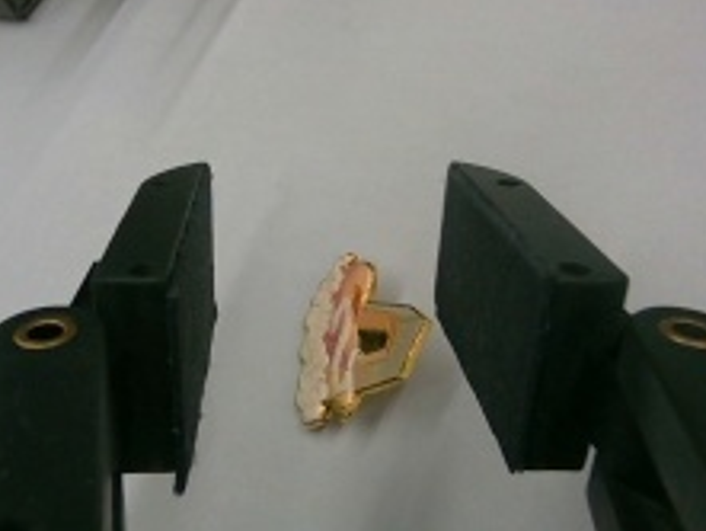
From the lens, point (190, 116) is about 7.8 inches away.
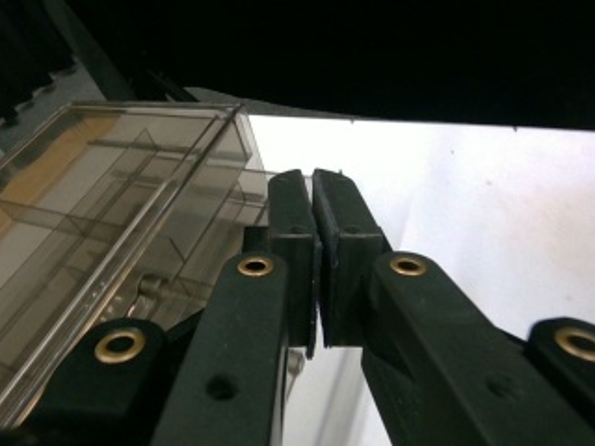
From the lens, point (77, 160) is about 10.4 inches away.
